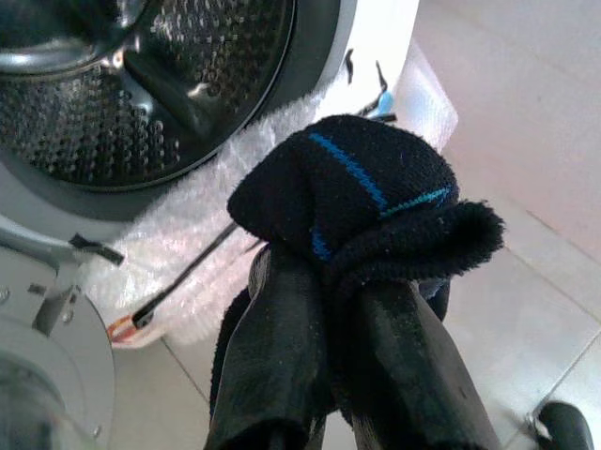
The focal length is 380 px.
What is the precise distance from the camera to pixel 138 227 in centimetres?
36.2

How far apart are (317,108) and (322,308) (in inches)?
16.08

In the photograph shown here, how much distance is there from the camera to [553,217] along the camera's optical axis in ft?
2.176

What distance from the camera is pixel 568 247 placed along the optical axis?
0.680m

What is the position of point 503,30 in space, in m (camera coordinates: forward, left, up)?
(0.494, -0.260, 0.251)

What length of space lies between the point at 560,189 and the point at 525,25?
0.274 m

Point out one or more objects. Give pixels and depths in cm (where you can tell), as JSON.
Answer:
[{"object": "open drum", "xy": [141, 84]}, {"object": "black sock", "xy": [362, 187], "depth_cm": 6.7}]

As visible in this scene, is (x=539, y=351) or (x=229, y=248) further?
(x=539, y=351)

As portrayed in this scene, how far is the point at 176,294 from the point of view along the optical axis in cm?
42.6

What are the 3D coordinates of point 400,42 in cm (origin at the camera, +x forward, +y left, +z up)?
(44.5, -11.3, 21.2)

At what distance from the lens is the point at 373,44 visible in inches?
16.57

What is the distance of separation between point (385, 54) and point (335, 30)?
0.271 feet

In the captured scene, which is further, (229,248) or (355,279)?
(229,248)

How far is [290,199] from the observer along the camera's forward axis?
0.078 meters

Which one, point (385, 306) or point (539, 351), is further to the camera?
point (539, 351)

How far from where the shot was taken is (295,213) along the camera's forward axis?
3.04 inches

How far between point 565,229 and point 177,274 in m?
0.648

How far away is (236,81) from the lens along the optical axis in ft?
1.598
